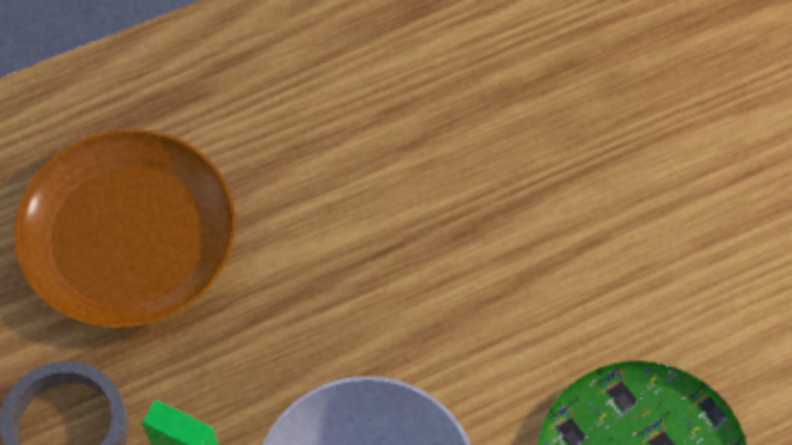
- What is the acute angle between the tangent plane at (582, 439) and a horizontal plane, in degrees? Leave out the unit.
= 0
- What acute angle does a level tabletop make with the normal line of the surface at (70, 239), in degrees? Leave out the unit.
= 90
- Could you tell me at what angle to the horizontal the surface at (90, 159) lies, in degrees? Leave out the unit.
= 34
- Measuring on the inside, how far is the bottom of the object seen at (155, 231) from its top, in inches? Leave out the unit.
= 0.7
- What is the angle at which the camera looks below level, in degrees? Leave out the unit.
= 63
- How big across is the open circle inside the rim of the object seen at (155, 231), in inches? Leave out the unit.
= 6.8
